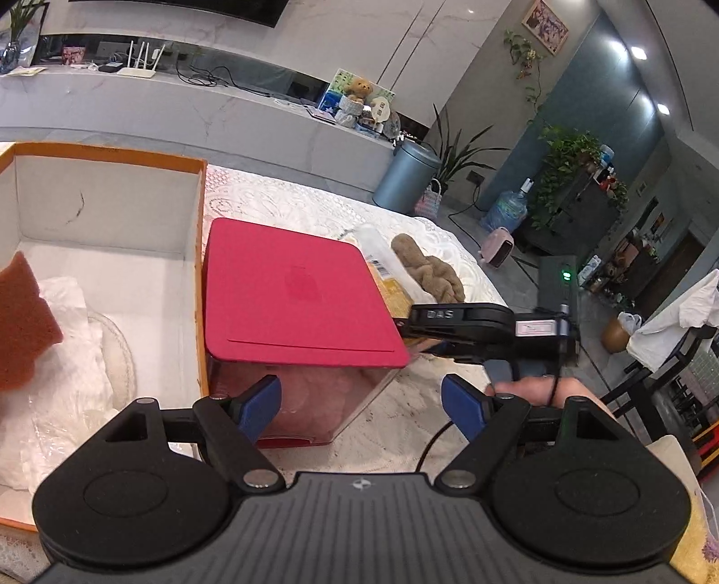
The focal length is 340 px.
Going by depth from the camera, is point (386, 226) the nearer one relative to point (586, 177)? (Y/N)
Y
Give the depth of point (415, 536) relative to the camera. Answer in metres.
0.05
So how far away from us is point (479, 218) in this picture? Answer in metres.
2.69
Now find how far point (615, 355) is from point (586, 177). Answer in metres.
1.50
